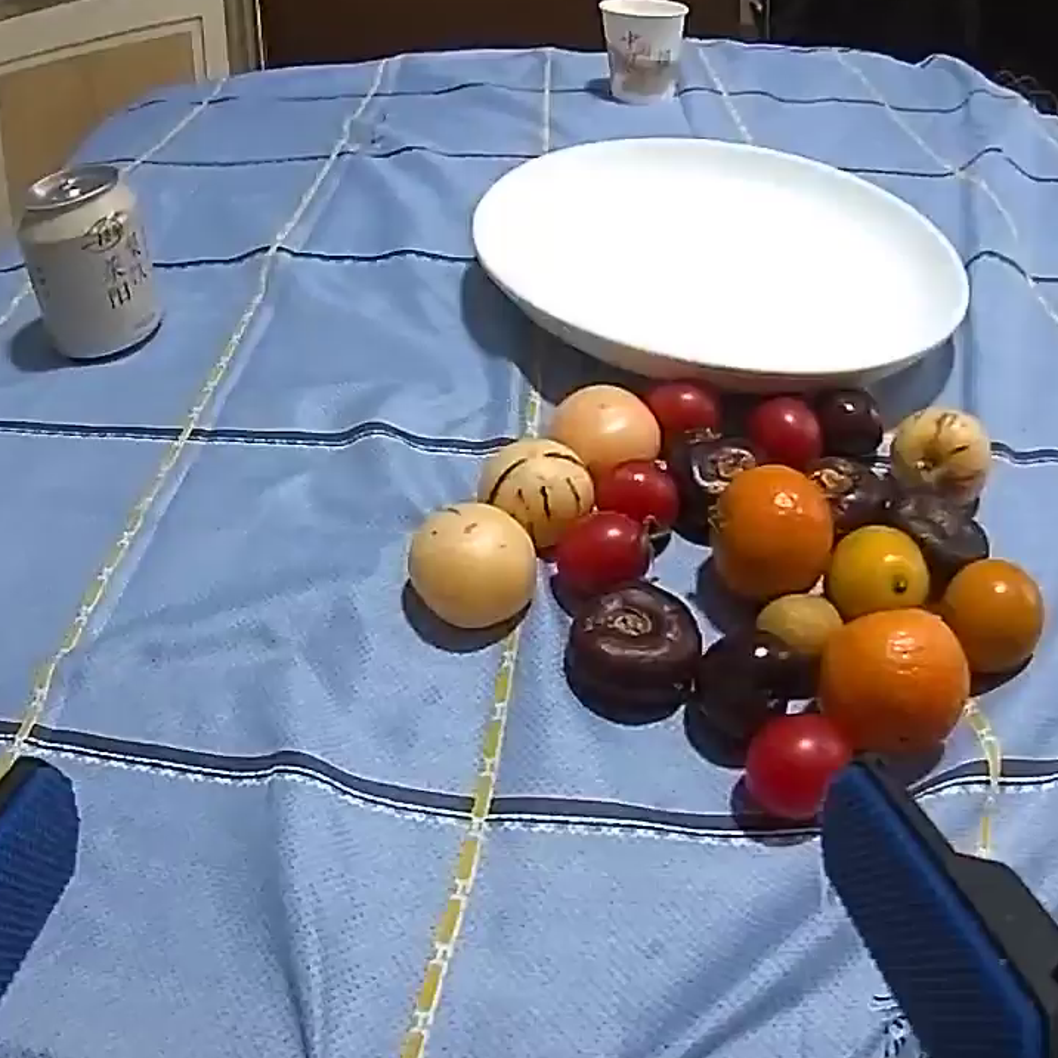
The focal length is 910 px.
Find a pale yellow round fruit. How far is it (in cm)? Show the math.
Pixel: (472, 571)
Opposite edges: (408, 576), (535, 555)
Apparent size = √((535 - 408)² + (576 - 555)²) = 129 px
Actual size ≈ 4.2 cm
Depth = focal length · actual size / apparent size = 910 · 4.2 / 129 = 29.6 cm
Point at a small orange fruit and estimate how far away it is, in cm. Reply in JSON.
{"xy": [890, 671], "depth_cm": 23.1}
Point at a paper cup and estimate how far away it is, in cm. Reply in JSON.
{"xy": [644, 30], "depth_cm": 64.3}
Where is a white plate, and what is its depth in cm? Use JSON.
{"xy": [735, 263], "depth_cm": 46.4}
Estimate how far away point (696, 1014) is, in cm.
19.5
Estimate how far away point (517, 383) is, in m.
0.402
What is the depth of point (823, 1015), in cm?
18.9
